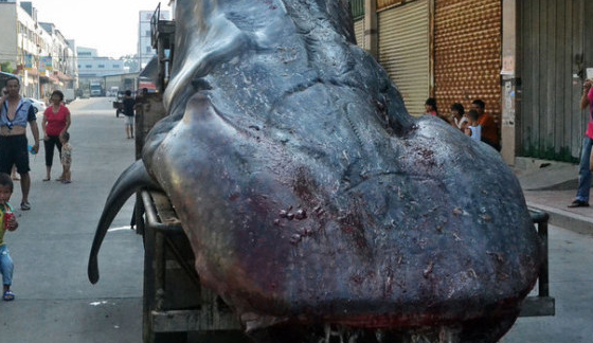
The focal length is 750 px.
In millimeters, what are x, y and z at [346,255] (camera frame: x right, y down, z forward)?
(174, 295, 2674)

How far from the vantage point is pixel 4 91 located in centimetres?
934

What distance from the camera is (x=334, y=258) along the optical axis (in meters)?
2.67

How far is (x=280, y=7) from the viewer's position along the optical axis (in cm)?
429

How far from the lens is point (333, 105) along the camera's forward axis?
3.36 meters

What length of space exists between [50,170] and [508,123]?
7.66 metres

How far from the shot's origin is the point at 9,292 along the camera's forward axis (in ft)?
17.5

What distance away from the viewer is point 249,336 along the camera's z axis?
2828mm

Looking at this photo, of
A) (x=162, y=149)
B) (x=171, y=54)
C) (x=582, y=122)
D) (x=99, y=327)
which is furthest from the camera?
(x=582, y=122)

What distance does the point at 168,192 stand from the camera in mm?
3242

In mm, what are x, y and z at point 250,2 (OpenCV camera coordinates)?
(-278, -1019, 4497)

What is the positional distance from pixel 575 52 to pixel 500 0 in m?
2.09

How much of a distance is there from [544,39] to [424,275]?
32.8ft

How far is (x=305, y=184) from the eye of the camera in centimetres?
285

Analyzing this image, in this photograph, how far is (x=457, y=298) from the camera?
2655 mm

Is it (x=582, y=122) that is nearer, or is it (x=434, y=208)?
(x=434, y=208)

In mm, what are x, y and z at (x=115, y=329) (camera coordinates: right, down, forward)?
(-1150, 1009, 4730)

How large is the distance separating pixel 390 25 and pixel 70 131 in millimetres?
12327

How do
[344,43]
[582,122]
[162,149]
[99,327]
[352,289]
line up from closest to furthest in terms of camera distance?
[352,289]
[162,149]
[344,43]
[99,327]
[582,122]

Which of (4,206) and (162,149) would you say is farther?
(4,206)

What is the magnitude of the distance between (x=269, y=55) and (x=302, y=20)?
526 mm

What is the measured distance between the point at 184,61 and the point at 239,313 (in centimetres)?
229

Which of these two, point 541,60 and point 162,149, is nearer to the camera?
point 162,149
